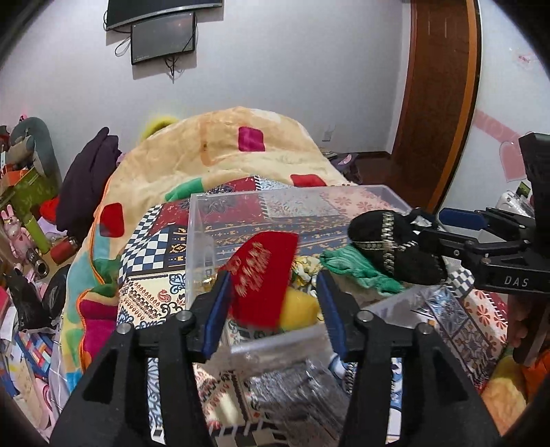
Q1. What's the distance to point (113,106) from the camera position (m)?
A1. 0.889

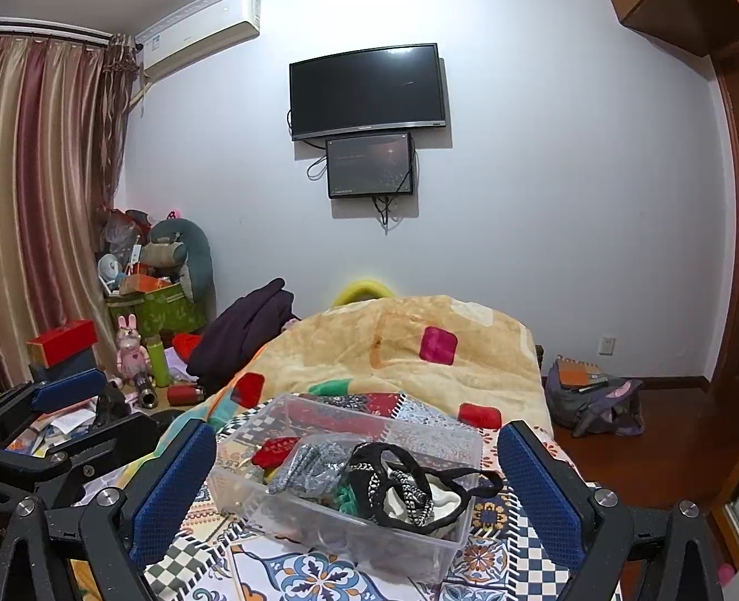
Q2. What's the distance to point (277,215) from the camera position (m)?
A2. 1.691

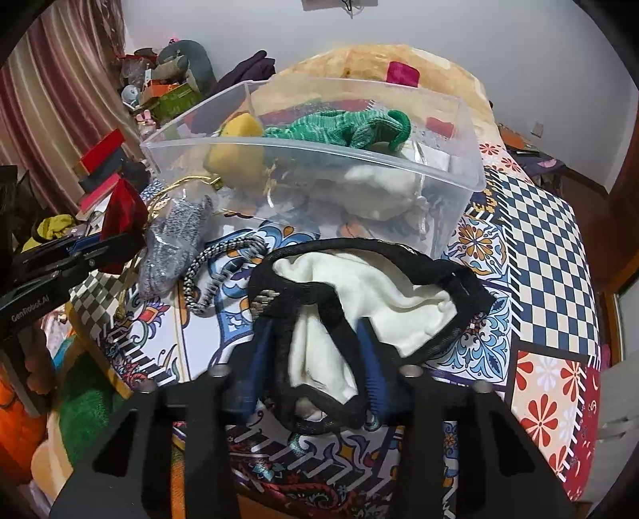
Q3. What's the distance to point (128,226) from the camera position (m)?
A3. 0.136

